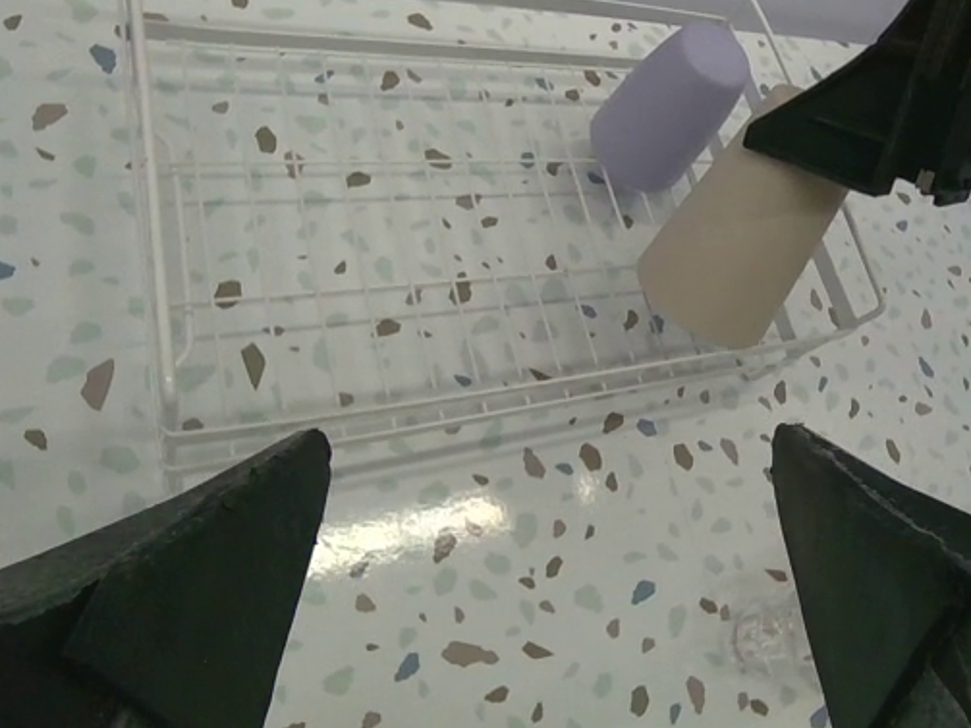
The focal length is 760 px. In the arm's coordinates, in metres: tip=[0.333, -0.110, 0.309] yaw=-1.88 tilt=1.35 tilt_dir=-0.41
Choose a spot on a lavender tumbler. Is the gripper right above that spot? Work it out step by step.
Lavender tumbler: at (672, 103)
Where the gripper would land: (336, 608)
Offset right in the image ~ 0.143 m
Offset up in the image ~ 0.294 m
Image right, in the arm's axes = (cos(yaw), sin(yaw)) = (cos(-1.88), sin(-1.88)) = (-0.304, -0.953)
Image up, in the arm's axes = (-sin(yaw), cos(yaw)) = (0.953, -0.304)
Move = offset right * image right + offset up * image up = 0.143 * (-0.304, -0.953) + 0.294 * (0.953, -0.304) = (0.237, -0.226) m
Target = tip + move = (0.333, -0.110) + (0.237, -0.226) = (0.570, -0.336) m
Distance to move = sqrt(0.237**2 + (-0.226)**2) = 0.327 m
Lined up (within 0.02 m)? 0.327 >= 0.02, so no
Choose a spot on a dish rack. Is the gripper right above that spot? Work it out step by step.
Dish rack: at (394, 244)
Where the gripper would land: (336, 608)
Offset right in the image ~ 0.002 m
Offset up in the image ~ 0.223 m
Image right, in the arm's axes = (cos(yaw), sin(yaw)) = (cos(-1.88), sin(-1.88)) = (-0.304, -0.953)
Image up, in the arm's axes = (-sin(yaw), cos(yaw)) = (0.953, -0.304)
Move = offset right * image right + offset up * image up = 0.002 * (-0.304, -0.953) + 0.223 * (0.953, -0.304) = (0.212, -0.070) m
Target = tip + move = (0.333, -0.110) + (0.212, -0.070) = (0.545, -0.180) m
Distance to move = sqrt(0.212**2 + (-0.070)**2) = 0.223 m
Lined up (within 0.02 m)? 0.223 >= 0.02, so no
